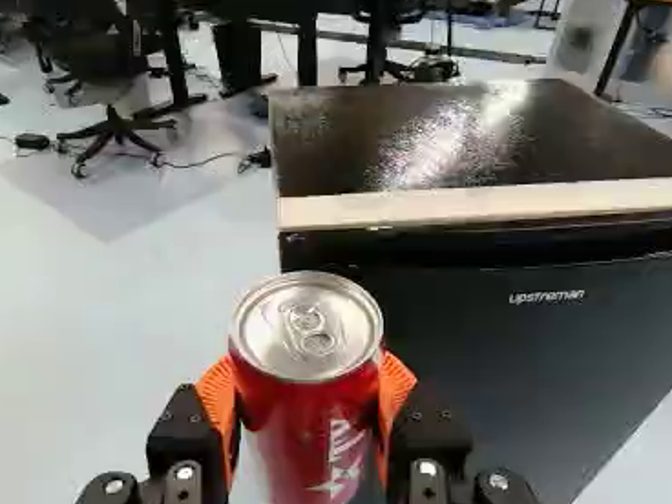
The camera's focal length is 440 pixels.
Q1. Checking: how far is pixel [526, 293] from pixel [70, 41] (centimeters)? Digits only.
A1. 218

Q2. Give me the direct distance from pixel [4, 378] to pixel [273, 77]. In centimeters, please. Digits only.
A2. 311

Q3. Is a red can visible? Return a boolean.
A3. True

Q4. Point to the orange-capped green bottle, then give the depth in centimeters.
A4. Not in frame

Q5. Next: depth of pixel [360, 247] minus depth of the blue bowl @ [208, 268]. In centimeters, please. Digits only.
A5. Can't see any blue bowl

